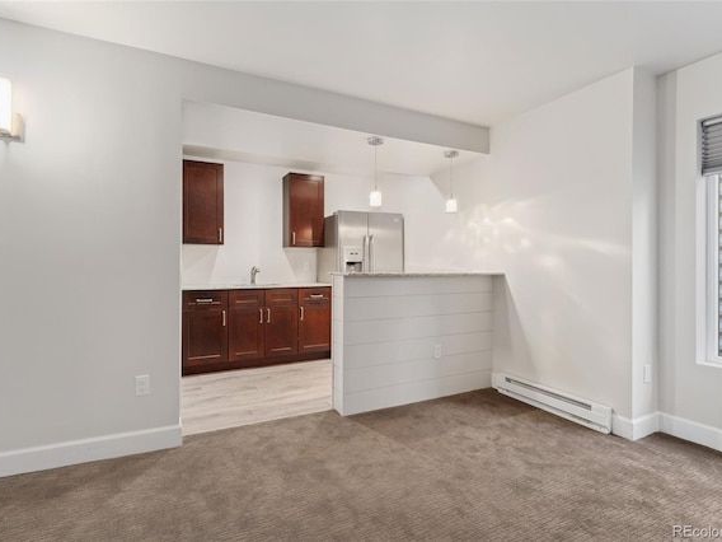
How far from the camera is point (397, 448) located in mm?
2533

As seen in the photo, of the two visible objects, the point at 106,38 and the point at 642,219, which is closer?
the point at 106,38

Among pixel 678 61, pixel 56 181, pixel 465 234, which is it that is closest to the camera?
pixel 56 181

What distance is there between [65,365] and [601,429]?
12.0 ft

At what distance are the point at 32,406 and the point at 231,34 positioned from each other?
253 centimetres

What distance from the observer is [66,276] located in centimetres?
228

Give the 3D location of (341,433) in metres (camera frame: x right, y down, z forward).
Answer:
(-0.15, 1.18, 2.76)

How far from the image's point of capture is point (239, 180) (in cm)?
501

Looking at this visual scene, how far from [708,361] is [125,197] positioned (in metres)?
4.07

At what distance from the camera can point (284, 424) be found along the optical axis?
114 inches

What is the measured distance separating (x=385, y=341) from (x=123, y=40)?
283 cm

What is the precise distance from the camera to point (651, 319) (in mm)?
2863

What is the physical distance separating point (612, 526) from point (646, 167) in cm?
235

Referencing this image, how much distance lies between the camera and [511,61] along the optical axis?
2.63 m

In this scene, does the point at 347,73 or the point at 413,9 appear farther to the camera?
the point at 347,73

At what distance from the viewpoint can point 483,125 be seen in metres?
3.84

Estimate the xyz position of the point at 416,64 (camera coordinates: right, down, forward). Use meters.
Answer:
(0.38, -1.42, 2.63)

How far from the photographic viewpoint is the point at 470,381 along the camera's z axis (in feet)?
12.4

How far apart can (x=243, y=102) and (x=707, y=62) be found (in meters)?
3.18

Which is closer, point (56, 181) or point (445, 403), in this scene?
point (56, 181)

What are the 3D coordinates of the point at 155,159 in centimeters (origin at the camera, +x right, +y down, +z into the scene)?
(-138, -75, 250)

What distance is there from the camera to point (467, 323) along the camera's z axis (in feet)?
12.4

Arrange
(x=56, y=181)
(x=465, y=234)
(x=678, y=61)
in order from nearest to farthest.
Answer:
(x=56, y=181) < (x=678, y=61) < (x=465, y=234)
